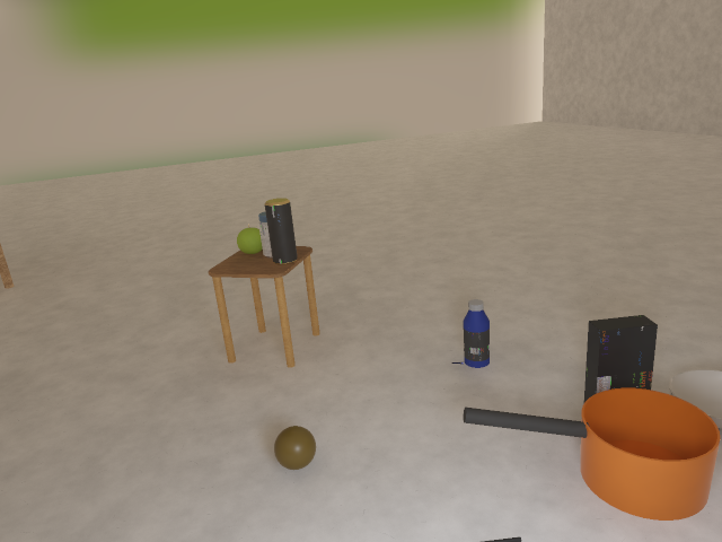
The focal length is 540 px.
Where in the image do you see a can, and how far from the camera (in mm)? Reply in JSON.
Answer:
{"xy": [281, 230], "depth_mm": 1126}

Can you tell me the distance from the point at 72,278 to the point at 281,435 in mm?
1414

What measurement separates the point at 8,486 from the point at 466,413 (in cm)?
75.0

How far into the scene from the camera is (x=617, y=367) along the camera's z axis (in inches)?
34.27

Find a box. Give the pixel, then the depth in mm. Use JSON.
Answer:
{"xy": [619, 353], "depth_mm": 862}

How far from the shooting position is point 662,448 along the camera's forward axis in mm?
832

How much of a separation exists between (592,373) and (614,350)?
0.179 feet

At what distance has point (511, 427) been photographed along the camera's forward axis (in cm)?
76.2

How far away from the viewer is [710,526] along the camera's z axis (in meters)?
0.69

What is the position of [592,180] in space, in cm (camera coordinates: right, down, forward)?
(115.4, -45.2, 271.2)

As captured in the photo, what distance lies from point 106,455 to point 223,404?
8.61 inches

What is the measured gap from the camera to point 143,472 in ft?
2.93

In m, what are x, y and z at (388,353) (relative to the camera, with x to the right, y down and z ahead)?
(0.061, 0.183, 1.200)

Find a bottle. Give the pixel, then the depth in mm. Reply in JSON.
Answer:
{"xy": [476, 335], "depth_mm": 1088}

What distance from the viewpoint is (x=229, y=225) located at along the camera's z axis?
247.6 centimetres

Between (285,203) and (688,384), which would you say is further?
(285,203)

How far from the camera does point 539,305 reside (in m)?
1.37

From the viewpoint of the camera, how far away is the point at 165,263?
6.546 ft

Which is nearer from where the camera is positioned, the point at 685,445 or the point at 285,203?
the point at 685,445

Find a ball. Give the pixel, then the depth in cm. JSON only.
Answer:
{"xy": [295, 447], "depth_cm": 83.4}

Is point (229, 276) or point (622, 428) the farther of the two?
point (229, 276)
